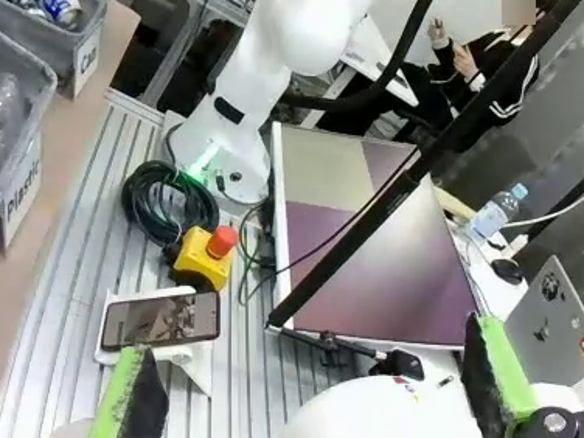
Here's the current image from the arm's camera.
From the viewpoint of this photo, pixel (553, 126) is 3.20m away.
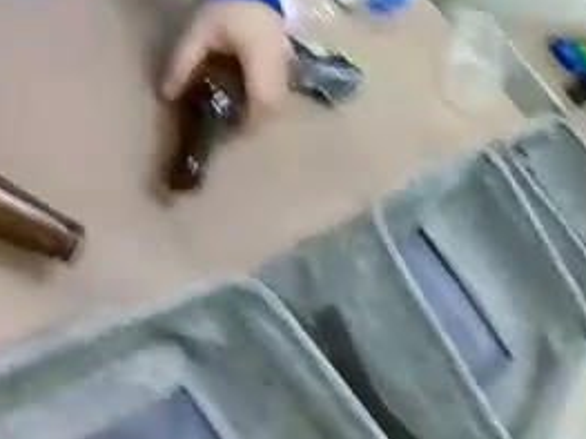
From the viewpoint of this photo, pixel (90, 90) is 0.60m away.
